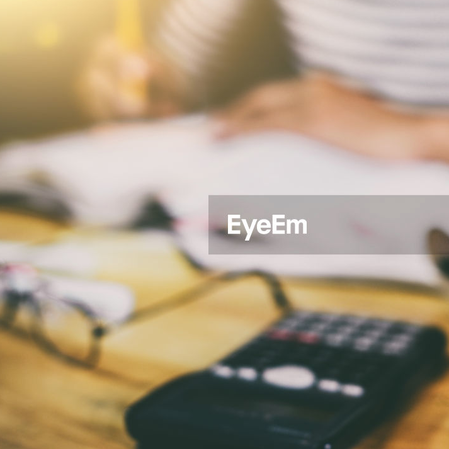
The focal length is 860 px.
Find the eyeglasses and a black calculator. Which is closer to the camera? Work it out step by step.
Eyeglasses: at (70, 313), depth ≈ 49.0 cm
Black calculator: at (289, 395), depth ≈ 38.1 cm
Depths: 38.1 < 49.0
Closer: black calculator
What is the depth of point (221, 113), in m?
0.595
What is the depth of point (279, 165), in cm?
56.5
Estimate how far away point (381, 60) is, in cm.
54.9
